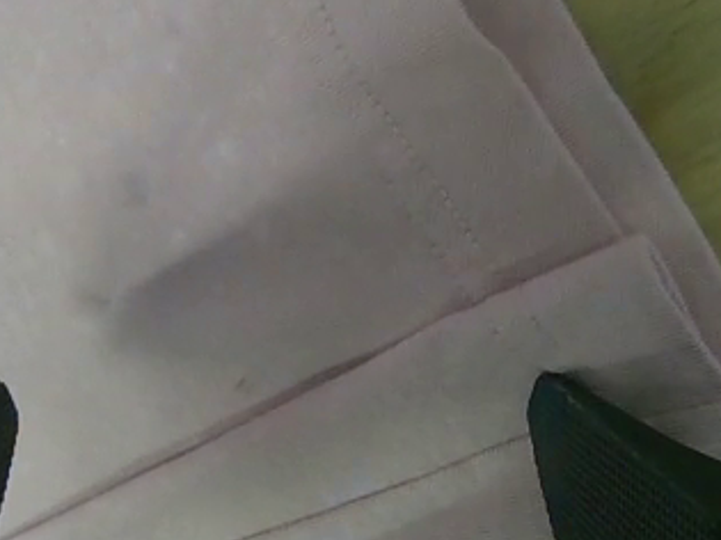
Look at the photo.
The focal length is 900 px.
Q: what is the distance from camera to pixel [35, 332] minus the distance to pixel [710, 225]
a. 4 cm
b. 2 cm
A: a
Q: How much distance separates the camera from pixel [351, 81]?
a. 14 cm
b. 46 cm
c. 25 cm
A: a
Q: How far away from the viewer does pixel [321, 65] sit?
a. 7 cm
b. 27 cm
c. 14 cm
A: c
Q: Determine whether pixel [513, 202] is located at a distance greater than 9 cm from the camera.
a. Yes
b. No
A: a
Q: I'd like to know the distance between pixel [8, 106] and pixel [710, 225].
a. 22 cm
b. 74 cm
c. 12 cm
d. 40 cm
A: c
